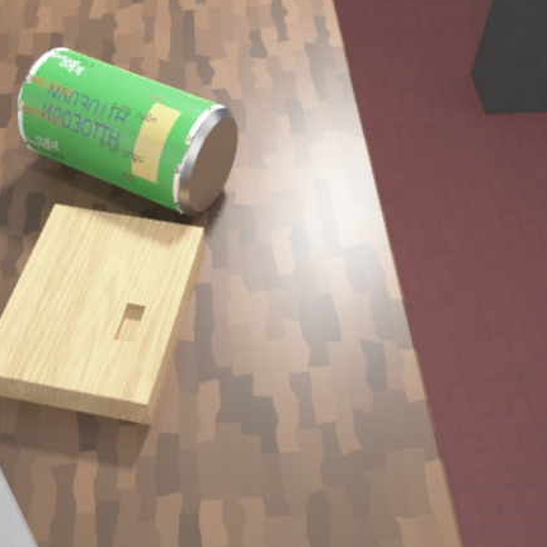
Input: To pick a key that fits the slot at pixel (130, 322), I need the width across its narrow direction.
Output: Approximately 1.0 centimetres
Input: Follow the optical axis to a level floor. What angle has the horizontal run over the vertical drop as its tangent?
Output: Approximately 39°
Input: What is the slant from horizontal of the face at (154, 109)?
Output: Approximately 12°
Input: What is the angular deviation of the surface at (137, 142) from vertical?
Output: Approximately 41°
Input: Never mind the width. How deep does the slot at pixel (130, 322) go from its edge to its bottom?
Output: Approximately 0.6 centimetres
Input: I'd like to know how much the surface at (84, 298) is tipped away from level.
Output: Approximately 0°
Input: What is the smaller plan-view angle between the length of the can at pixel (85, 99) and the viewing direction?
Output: Approximately 66°
